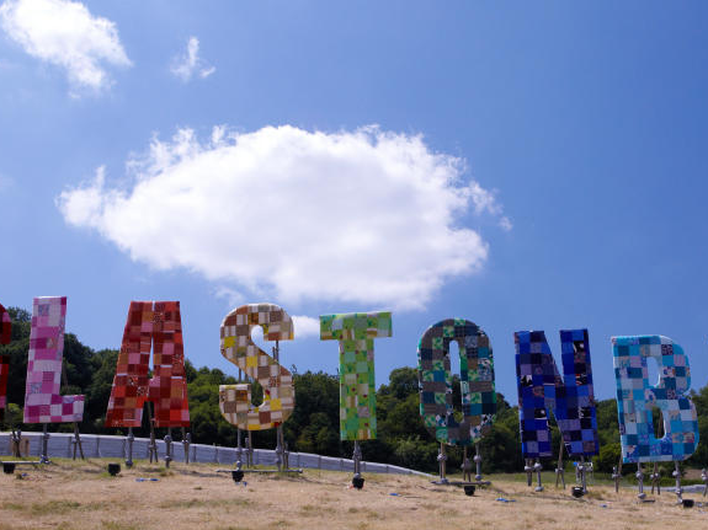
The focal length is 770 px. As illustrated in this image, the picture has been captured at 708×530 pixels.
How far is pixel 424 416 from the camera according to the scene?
31.3m

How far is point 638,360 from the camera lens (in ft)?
100

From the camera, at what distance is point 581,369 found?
3122cm

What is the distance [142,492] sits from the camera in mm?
25870

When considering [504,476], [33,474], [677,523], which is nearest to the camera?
[677,523]

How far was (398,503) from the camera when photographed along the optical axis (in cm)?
2626

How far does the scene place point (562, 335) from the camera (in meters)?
31.7

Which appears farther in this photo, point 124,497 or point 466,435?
point 466,435

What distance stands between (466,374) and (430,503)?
6.51 m

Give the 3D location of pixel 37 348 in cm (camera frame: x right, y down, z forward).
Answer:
(-1267, 345, 3244)

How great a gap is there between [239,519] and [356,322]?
455 inches

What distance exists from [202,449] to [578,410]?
27.2 meters

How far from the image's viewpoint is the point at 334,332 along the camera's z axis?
32257 mm

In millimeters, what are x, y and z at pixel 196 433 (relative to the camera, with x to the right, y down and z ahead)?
(-12734, 13847, 63772)

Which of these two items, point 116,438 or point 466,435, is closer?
point 466,435

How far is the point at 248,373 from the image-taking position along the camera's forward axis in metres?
32.3

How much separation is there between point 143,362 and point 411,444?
40.5 meters

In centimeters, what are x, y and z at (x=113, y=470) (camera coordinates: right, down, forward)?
(-899, 781, 2976)

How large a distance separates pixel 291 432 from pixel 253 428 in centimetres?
4107

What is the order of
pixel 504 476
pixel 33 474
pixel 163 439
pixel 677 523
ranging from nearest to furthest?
pixel 677 523, pixel 33 474, pixel 504 476, pixel 163 439

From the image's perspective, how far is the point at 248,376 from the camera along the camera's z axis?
108 feet

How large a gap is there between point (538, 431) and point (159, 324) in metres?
16.5
